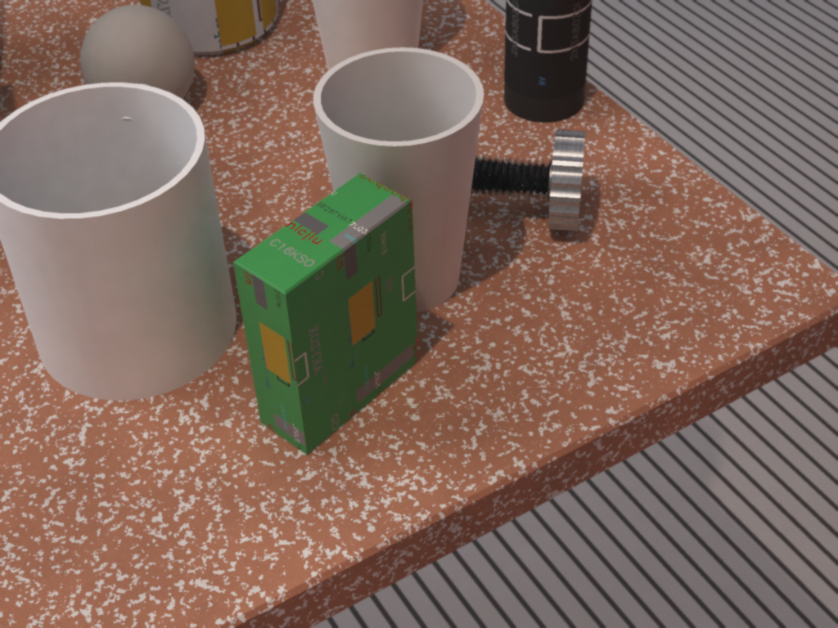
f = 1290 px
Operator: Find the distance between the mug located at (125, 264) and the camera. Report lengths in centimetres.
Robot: around 50.5 cm
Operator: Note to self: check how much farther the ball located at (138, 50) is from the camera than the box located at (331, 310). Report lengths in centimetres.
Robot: around 16.6 cm
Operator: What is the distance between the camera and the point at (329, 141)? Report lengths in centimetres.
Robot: around 53.0 cm
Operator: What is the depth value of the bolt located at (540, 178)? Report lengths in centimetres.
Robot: around 61.5 cm
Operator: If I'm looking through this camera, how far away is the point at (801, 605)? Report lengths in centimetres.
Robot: around 144.8 cm
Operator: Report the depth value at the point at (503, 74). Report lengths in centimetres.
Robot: around 72.7 cm
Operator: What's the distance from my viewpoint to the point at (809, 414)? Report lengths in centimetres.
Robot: around 164.9 cm
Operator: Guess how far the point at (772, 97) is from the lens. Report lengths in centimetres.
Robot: around 214.5 cm
